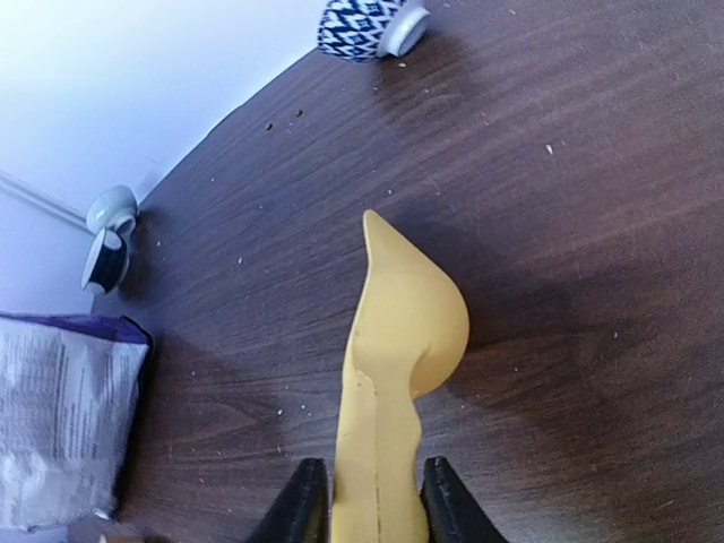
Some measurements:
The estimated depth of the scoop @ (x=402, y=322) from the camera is 13 cm.
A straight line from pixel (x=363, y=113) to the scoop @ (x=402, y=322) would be 23 cm long.
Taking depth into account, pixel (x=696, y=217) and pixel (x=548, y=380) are 10 cm apart.
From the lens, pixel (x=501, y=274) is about 18 cm away.
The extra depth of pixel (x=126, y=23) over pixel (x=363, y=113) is 8 cm.
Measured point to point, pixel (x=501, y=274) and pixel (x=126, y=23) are 57 cm apart.
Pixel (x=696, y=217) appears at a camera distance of 13 cm.
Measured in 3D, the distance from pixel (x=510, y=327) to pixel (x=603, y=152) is 10 cm.
